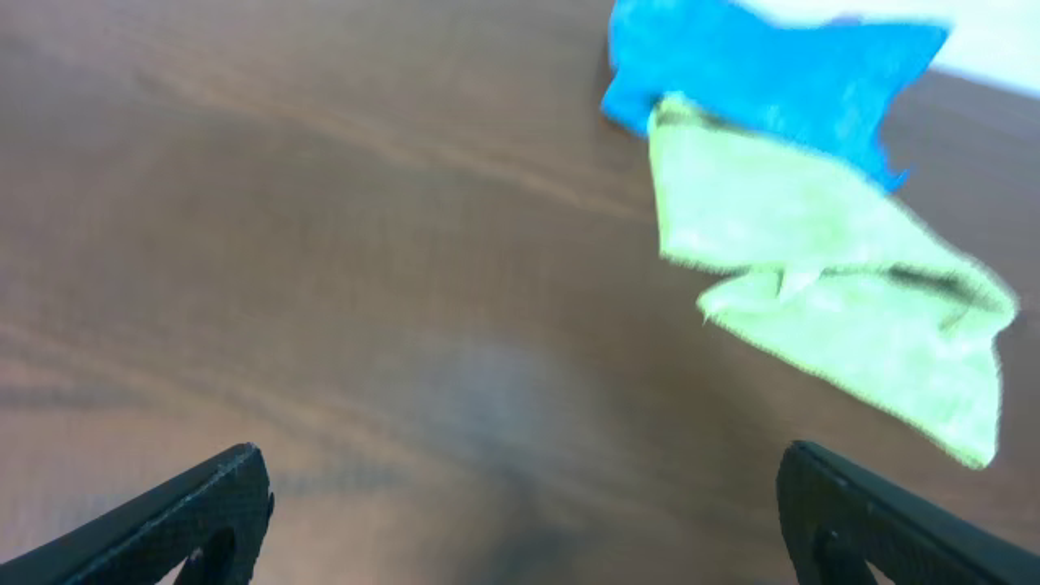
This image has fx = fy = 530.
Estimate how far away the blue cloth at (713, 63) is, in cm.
35.3
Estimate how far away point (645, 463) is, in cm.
23.0
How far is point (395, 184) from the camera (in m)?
0.303
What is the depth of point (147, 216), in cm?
26.1
